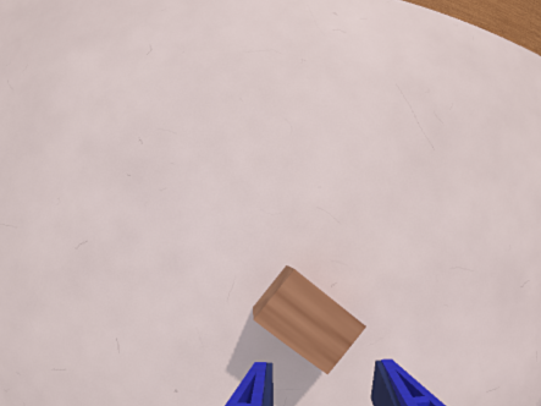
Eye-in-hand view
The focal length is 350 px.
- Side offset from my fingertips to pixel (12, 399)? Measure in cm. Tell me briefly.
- My estimate is 19.3 centimetres left.
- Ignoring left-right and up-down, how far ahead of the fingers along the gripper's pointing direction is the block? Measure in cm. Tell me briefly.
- Roughly 6.0 centimetres ahead of the tips.
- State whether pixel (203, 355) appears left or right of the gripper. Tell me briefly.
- Pixel (203, 355)? left.
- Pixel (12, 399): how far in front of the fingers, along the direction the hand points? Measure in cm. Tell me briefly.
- 5.5 centimetres from the fingertips.
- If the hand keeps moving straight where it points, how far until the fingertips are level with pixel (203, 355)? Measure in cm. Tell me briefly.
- That'd be 8.0 centimetres.
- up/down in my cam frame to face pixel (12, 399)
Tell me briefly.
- Down, as the camera sees it.
